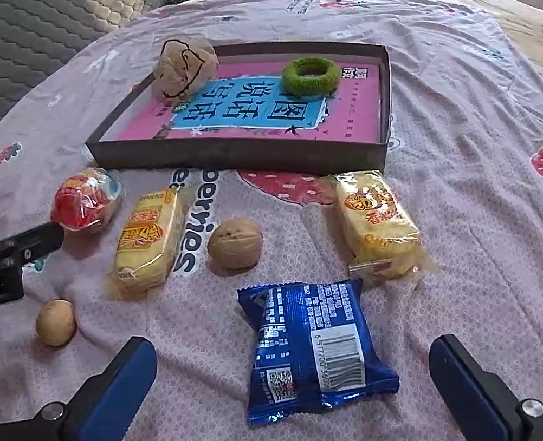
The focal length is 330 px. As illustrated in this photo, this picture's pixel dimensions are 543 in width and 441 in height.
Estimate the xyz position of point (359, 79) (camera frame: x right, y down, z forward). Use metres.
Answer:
(0.102, -0.171, 0.364)

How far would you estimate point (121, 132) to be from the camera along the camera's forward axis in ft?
1.183

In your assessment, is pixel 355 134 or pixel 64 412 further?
pixel 355 134

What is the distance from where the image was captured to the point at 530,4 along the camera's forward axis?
148.7cm

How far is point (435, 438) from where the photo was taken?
120mm

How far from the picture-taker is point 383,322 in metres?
0.164

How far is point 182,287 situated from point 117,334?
0.172ft

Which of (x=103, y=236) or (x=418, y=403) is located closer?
(x=418, y=403)

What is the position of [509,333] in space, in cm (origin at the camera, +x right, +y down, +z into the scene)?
(13.5, 6.2, 14.6)

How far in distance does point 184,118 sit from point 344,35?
29.2cm

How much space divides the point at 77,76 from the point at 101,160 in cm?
39.2

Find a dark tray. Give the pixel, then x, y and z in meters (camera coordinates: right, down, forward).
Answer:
(239, 155), at (-0.027, -0.055, 0.277)

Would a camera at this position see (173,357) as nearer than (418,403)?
No

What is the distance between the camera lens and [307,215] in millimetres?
234

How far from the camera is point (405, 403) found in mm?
135

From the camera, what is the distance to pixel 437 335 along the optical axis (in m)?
0.156

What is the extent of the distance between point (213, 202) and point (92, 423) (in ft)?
0.687

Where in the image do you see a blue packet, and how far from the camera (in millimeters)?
[315, 347], 143 millimeters

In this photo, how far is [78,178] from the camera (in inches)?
9.15
